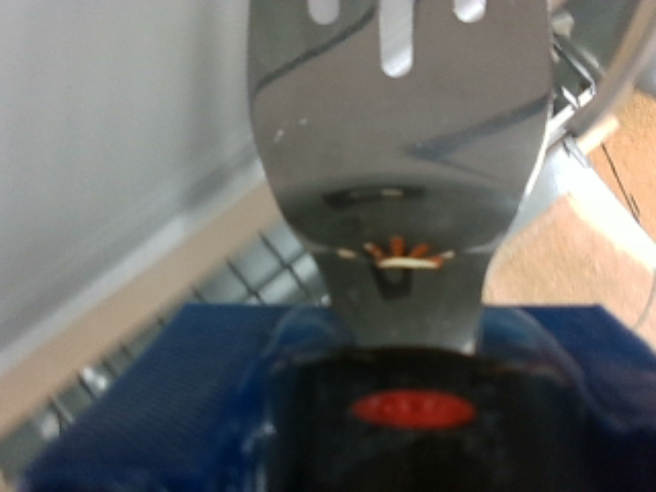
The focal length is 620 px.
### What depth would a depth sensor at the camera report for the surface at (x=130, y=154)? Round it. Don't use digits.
fifteen centimetres

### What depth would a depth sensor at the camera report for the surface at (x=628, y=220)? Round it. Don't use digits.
forty-one centimetres

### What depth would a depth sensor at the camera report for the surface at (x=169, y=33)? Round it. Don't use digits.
sixteen centimetres

